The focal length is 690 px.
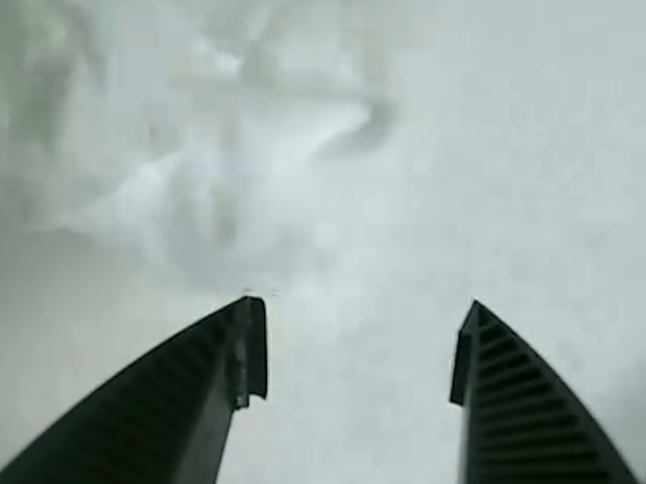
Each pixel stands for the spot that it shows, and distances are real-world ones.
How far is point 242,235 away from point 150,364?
0.078 meters

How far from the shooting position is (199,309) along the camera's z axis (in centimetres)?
19.5

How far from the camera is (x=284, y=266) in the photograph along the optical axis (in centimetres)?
19.0

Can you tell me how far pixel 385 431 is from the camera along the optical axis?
214 mm

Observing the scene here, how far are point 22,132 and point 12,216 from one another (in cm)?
2.4

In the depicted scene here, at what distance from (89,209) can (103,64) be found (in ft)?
0.128

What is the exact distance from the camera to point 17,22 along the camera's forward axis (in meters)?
0.163

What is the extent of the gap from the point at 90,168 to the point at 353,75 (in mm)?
72

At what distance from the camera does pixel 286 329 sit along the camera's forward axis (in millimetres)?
198

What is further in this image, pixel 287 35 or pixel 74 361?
pixel 74 361

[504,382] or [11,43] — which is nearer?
[504,382]

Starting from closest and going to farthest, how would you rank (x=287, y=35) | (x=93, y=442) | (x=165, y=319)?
1. (x=93, y=442)
2. (x=287, y=35)
3. (x=165, y=319)

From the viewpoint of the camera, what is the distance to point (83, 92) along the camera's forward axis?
170 mm

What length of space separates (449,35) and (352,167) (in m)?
0.040

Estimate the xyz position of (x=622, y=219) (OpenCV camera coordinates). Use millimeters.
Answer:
(78, -6, 187)

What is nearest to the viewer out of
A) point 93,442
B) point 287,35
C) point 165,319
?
point 93,442

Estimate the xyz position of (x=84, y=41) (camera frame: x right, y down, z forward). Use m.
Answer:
(-0.058, -0.049, 0.165)

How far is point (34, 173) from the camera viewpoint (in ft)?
0.584

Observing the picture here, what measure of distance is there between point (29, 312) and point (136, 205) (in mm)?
47

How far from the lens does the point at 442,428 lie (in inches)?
8.41

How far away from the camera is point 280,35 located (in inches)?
6.47

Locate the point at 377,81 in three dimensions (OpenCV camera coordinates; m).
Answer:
(0.013, -0.039, 0.169)

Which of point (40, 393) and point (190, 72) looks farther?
point (40, 393)
